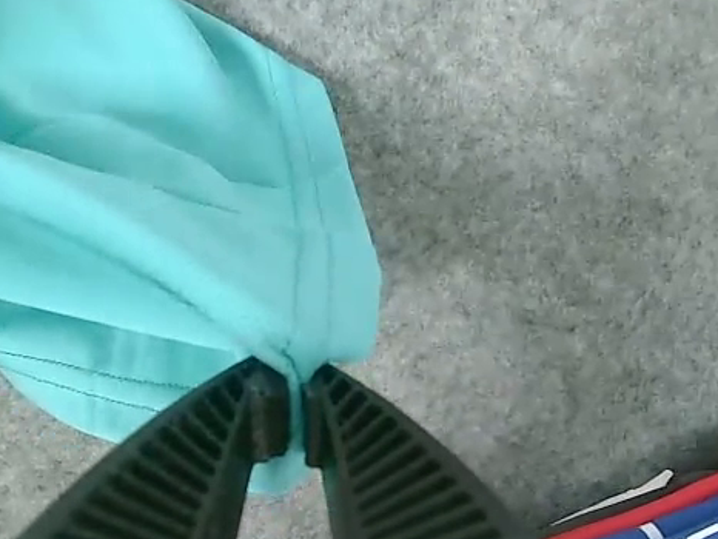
Q: So how far is the point at <233, 401> from the point at <171, 482>? Give it in metres.
A: 0.025 m
Q: Is it the point at <233, 401> or the point at <171, 482> that's farther from the camera?
(A) the point at <171, 482> (B) the point at <233, 401>
A: (B)
Q: The point at <650, 462> is how far from the camera?
(A) 0.301 m (B) 0.068 m (C) 0.631 m (D) 0.143 m
A: (A)
Q: Depth reading at the point at <396, 131>?
(A) 0.567 m (B) 0.827 m (C) 0.388 m (D) 0.266 m
A: (D)
Q: What is the depth value of the point at <293, 34>?
(A) 0.159 m (B) 0.099 m (C) 0.255 m
A: (C)
